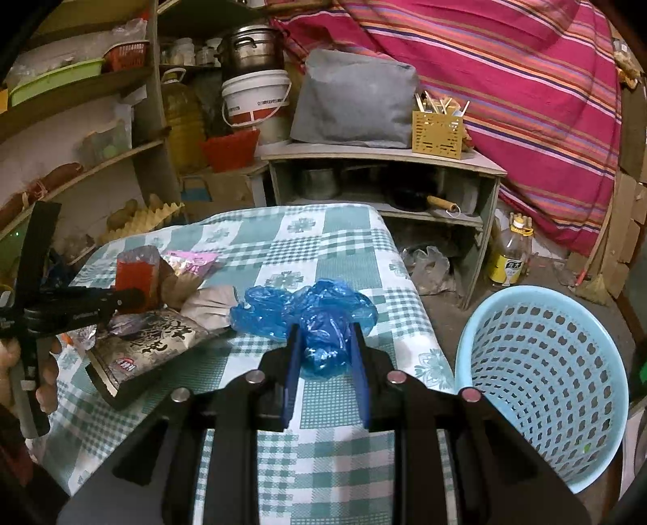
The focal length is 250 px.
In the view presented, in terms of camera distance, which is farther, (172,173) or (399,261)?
(172,173)

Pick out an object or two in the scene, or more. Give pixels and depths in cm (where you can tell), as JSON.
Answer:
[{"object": "blue plastic bag", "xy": [311, 310], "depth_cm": 13.5}, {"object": "laundry-style basket", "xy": [545, 383]}]

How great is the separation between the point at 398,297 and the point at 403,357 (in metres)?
0.079

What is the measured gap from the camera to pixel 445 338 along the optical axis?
77.8 cm

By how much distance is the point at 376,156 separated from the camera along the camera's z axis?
2.131 ft

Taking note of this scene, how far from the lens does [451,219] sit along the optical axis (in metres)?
0.713

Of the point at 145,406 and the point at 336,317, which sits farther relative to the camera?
the point at 145,406

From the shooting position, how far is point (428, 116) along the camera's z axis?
0.577m

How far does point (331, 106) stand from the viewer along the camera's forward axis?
70.2cm

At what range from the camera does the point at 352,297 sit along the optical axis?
5.62 inches

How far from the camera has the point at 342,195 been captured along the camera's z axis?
911mm

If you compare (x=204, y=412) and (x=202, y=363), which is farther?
(x=202, y=363)

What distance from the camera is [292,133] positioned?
2.975 ft

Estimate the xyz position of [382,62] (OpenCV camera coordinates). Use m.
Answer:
(0.179, -0.627, 0.565)

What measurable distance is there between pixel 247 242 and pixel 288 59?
101.1 cm

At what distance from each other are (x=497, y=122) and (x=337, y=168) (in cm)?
71.2

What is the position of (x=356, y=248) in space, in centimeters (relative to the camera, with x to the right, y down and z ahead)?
(4.5, -2.4, 35.4)

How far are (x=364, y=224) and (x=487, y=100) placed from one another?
86.2cm
